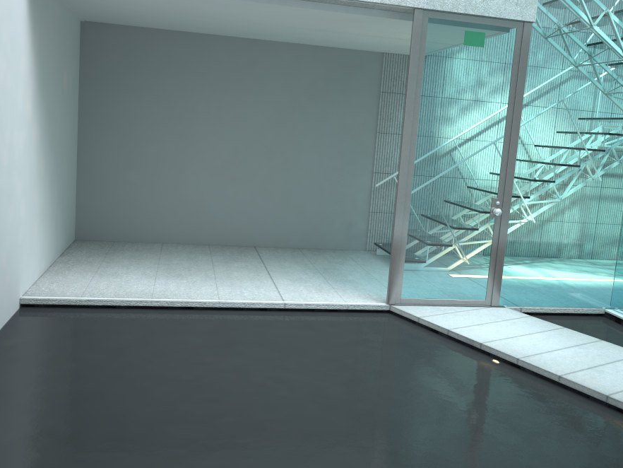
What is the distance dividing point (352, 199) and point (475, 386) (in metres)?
3.32

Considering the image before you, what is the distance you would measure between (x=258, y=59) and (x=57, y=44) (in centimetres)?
190

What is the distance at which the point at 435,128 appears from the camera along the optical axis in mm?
4323

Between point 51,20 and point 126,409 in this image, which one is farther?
point 51,20

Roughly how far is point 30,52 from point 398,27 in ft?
8.42

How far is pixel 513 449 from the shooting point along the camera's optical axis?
263 cm

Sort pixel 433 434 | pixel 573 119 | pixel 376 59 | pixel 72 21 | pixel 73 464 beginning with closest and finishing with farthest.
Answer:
1. pixel 73 464
2. pixel 433 434
3. pixel 573 119
4. pixel 72 21
5. pixel 376 59

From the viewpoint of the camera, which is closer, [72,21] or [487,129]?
[487,129]

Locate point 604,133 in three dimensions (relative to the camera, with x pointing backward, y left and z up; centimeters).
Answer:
(-458, -216, 74)

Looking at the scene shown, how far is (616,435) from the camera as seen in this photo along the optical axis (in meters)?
2.83

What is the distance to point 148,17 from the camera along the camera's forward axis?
5108 millimetres

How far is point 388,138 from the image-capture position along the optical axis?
6305mm

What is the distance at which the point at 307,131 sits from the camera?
6145 mm

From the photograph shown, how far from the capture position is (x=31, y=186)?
4.11 meters

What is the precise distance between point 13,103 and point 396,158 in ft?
12.4

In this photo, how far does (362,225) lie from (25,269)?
3349 mm

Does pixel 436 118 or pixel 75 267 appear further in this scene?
pixel 75 267

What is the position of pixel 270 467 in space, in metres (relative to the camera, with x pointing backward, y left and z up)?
(-2.35, 0.15, -0.86)

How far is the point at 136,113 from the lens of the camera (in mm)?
5806

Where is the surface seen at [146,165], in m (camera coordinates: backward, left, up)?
(-5.90, 1.56, 0.65)

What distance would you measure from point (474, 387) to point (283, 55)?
3.85 meters

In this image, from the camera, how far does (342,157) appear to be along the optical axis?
625cm

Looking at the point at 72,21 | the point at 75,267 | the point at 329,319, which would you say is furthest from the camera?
the point at 72,21
